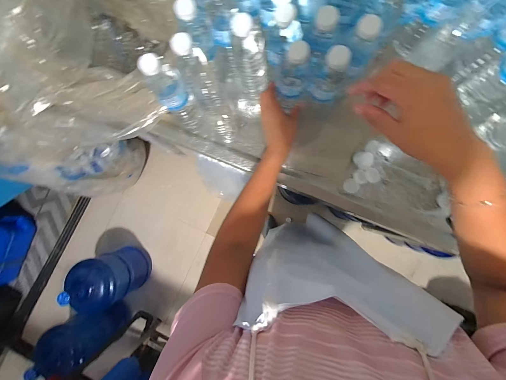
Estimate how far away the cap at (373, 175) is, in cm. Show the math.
Edges: (364, 175), (380, 175)
Physical size ≈ 3.5 cm
Apparent size = 380 − 364 = 16 px
Focal length ≈ 230 px
Depth = focal length × physical size / apparent size = 230 × 3.5 / 16 = 50.3 cm
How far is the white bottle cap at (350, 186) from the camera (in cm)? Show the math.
Edges: (342, 186), (360, 186)
Physical size ≈ 3.8 cm
Apparent size = 360 − 342 = 18 px
Depth = focal length × physical size / apparent size = 230 × 3.8 / 18 = 48.6 cm
